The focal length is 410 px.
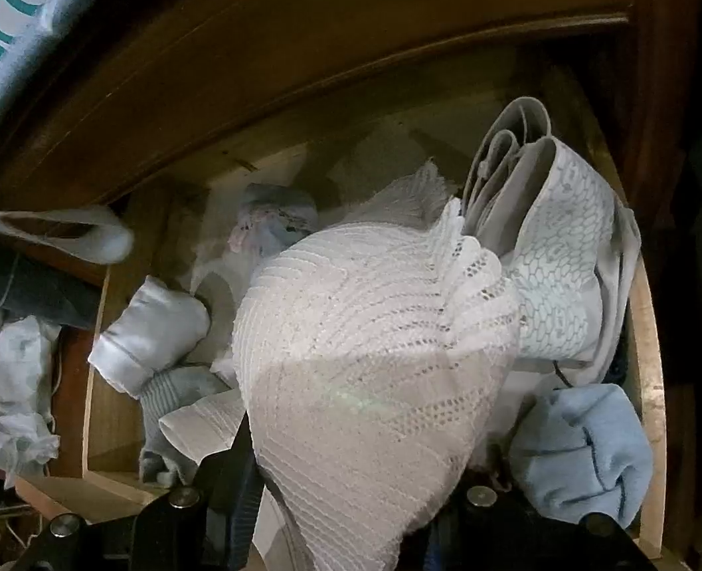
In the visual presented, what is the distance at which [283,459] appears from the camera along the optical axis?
9.5cm

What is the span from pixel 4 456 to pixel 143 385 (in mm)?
935

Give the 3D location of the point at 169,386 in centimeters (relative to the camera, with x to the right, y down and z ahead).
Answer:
(-13.3, 7.2, 26.8)

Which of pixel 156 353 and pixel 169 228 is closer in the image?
pixel 156 353

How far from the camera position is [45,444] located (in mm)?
825

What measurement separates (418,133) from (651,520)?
27.5 cm

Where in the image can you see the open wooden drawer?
[652, 395]

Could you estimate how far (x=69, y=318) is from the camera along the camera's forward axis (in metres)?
0.320

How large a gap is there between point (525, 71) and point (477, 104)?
4.6 cm

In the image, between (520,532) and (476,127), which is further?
(476,127)

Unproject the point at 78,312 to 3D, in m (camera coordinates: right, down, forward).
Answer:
(-0.262, 0.022, 0.327)

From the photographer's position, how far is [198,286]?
0.339 meters

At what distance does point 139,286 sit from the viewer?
322 millimetres

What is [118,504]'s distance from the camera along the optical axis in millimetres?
210

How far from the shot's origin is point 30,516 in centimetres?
82.9

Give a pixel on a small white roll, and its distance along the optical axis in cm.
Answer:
(155, 336), 27.8 cm

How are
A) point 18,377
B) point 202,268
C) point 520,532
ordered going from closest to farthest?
point 520,532
point 202,268
point 18,377

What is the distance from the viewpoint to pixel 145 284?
295 millimetres

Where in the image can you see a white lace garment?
(373,342)

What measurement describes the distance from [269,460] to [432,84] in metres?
0.262
